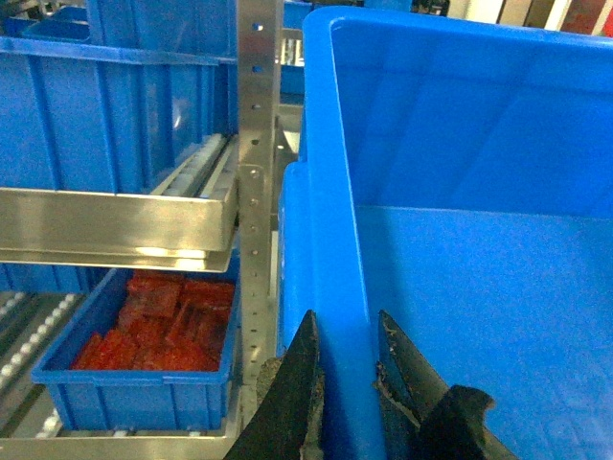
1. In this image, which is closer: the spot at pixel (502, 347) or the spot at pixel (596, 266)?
The spot at pixel (502, 347).
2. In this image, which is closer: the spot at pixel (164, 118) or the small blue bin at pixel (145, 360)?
The spot at pixel (164, 118).
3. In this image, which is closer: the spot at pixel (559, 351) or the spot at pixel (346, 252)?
The spot at pixel (346, 252).
